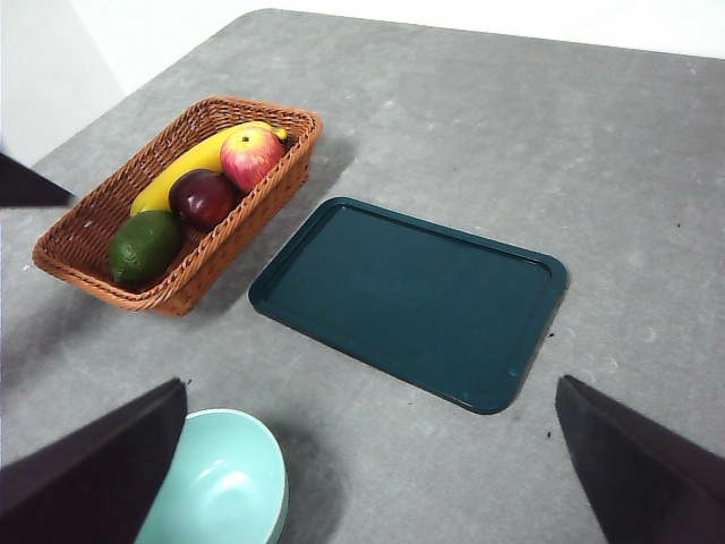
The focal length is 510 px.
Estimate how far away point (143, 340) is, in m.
0.495
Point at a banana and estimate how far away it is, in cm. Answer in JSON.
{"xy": [195, 167], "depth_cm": 57.8}
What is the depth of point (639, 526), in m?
0.091
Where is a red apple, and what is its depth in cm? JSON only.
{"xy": [252, 156], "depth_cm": 53.5}
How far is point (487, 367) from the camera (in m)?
0.407
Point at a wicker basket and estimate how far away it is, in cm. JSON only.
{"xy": [79, 253], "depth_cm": 54.6}
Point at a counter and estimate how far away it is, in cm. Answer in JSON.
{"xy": [634, 183], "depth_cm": 51.0}
